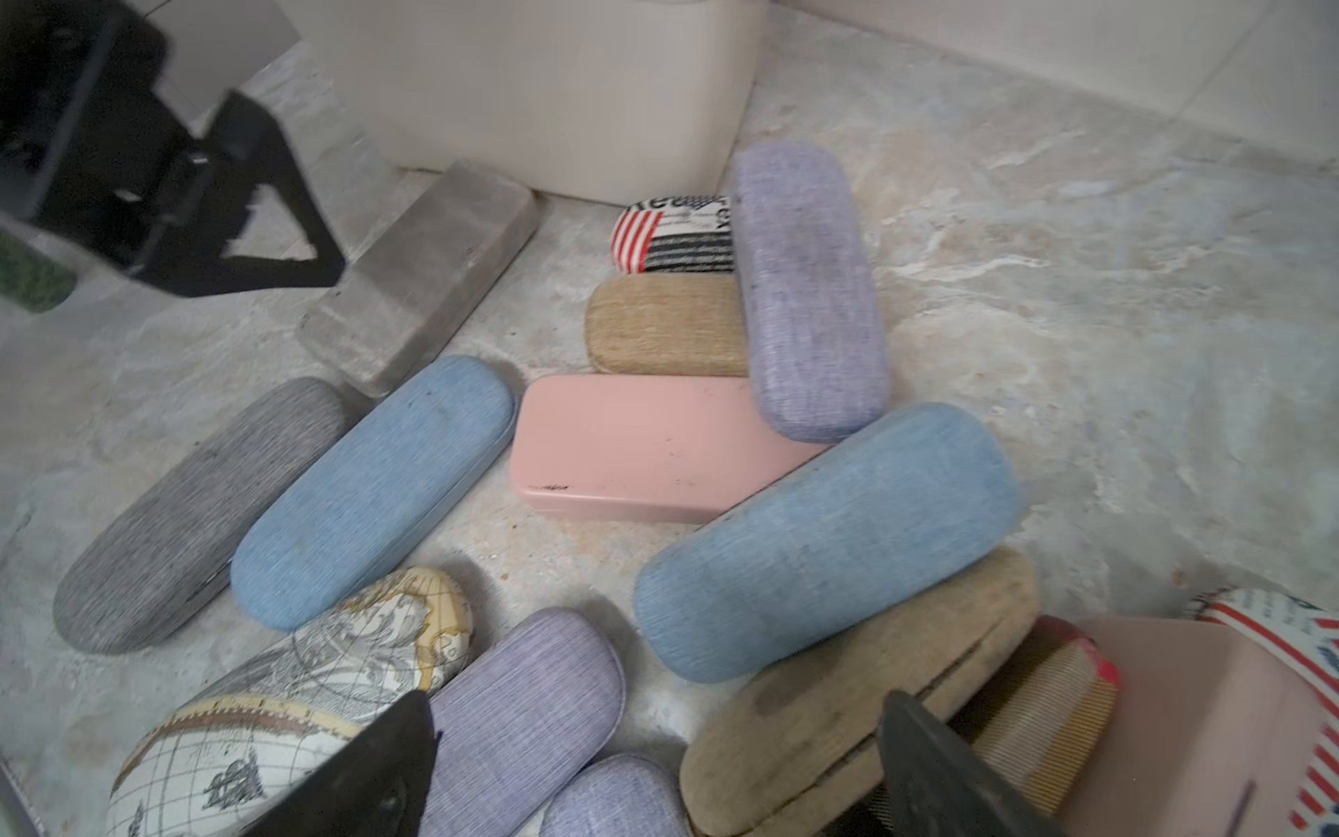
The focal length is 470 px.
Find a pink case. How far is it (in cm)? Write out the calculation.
Pixel: (630, 446)
Opposite edges: (667, 521), (670, 376)
Size in pixels = √((670 - 667)² + (521 - 376)²) = 145 px
True size ≈ 7.1 cm
Distance = focal length × true size / size in pixels = 470 × 7.1 / 145 = 23.0 cm
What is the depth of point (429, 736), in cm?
8.8
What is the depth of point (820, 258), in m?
0.22
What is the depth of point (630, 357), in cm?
25.6
